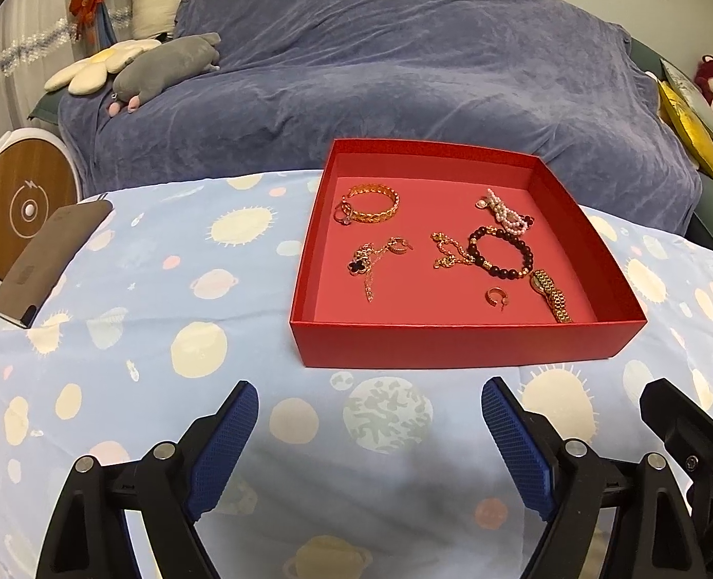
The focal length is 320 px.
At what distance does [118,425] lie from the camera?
16.1 cm

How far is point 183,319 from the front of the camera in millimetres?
221

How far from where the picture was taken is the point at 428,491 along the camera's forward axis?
14.5cm

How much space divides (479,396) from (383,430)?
2.56 inches

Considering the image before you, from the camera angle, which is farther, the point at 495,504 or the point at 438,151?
the point at 438,151

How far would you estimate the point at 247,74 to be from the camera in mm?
792

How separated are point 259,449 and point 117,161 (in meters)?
1.033

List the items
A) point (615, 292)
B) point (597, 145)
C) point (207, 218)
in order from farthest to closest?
1. point (597, 145)
2. point (207, 218)
3. point (615, 292)

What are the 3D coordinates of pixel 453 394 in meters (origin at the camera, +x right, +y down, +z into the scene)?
(0.060, 0.065, 0.184)

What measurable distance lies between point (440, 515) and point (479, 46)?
1218 mm

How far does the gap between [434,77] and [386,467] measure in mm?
907

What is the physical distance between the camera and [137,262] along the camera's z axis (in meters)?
0.264

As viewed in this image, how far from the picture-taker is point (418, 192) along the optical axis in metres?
0.330

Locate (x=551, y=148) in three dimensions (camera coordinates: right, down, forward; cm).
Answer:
(49.4, -36.9, 64.5)

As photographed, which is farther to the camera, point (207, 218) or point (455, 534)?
point (207, 218)

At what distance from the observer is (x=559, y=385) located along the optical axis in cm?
18.3

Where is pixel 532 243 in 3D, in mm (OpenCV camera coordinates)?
(173, -47, 278)

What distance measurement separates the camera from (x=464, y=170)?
1.097ft

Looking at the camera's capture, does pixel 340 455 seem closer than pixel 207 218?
Yes

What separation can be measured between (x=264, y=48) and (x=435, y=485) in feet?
4.305

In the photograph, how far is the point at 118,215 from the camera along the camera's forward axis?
32.1 cm

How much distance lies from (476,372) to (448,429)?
0.045 m

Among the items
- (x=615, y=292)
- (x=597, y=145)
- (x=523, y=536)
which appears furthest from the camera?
(x=597, y=145)
